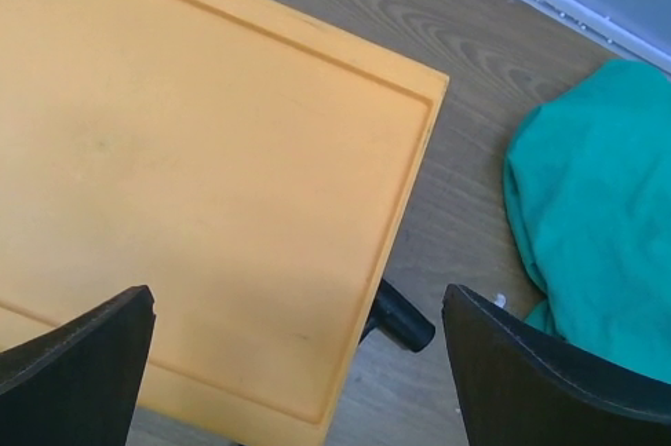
Once the photo is flipped left to right, which side of the frame holds the green cloth located at (631,170), left or right? Format: JSON -> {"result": "left"}
If this photo were rotated 90 degrees counterclockwise, would the green cloth located at (631,170) end up nearer the top or bottom? Format: JSON -> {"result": "top"}
Suppose the yellow toolbox lid located at (104,120) were carried across to the other side of the gripper. Would the gripper then be to the right of it, as the camera sees it? Format: JSON -> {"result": "no"}
